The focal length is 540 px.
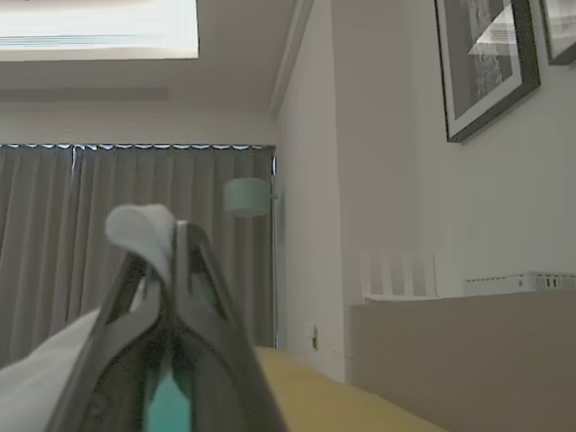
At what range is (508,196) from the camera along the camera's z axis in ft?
4.816

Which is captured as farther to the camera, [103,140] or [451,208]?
[103,140]

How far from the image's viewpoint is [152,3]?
2.873m

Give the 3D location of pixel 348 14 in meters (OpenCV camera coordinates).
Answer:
(0.228, -0.786, 2.174)

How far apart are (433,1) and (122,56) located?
1966 millimetres

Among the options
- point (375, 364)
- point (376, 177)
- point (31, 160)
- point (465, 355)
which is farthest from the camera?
point (31, 160)

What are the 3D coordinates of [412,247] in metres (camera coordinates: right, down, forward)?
(0.411, 0.105, 1.979)

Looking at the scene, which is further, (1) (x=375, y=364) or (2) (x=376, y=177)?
(2) (x=376, y=177)

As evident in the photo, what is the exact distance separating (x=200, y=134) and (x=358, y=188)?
7.361ft

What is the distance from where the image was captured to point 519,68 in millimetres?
1357

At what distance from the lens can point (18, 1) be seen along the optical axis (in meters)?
2.774

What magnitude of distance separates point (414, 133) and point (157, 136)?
2.368 m

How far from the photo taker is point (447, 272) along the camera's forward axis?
180.9 cm

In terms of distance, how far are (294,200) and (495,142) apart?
5.466 ft

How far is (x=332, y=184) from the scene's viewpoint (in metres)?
2.136

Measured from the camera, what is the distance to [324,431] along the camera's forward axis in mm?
905

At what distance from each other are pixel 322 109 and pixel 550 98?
1142mm

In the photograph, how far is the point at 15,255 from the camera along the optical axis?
365.9 centimetres

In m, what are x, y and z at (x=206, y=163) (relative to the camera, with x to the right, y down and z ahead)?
(-0.609, -0.397, 4.017)

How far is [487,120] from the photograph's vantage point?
1.557 metres

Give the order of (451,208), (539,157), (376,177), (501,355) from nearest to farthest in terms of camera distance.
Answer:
(501,355)
(539,157)
(451,208)
(376,177)

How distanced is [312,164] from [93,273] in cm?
201.9
